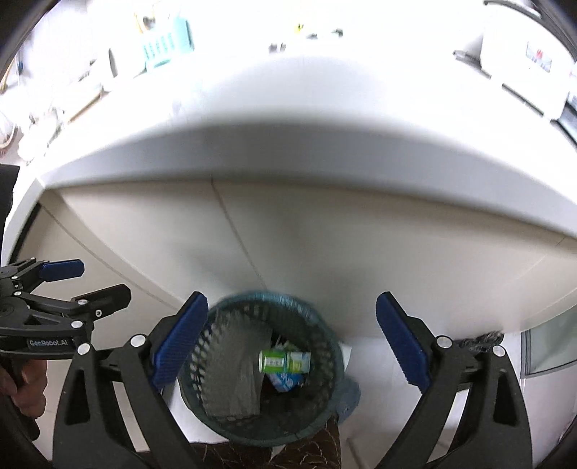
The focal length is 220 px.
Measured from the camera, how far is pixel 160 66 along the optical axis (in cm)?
40.2

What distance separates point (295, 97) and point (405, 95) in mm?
70

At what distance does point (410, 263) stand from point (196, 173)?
0.21 meters

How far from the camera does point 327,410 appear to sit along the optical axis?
26.1 cm

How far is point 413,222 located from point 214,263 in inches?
11.02

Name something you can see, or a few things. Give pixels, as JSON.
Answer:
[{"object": "teal rack", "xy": [166, 43]}]

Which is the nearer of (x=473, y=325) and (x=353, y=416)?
(x=473, y=325)

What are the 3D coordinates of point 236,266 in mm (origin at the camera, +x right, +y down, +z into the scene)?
(-84, 45, 313)

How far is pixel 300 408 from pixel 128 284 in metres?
0.56

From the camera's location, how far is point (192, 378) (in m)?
0.30

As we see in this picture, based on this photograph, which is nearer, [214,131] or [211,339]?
[214,131]

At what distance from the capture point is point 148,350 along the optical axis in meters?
0.06

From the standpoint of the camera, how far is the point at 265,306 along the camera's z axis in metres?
0.40

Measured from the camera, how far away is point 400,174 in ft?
0.34

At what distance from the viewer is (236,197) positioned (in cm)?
18.1

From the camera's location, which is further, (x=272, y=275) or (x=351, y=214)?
(x=272, y=275)

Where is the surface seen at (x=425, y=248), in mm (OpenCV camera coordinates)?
(119, 12, 177)

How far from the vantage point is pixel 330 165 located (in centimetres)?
11.1
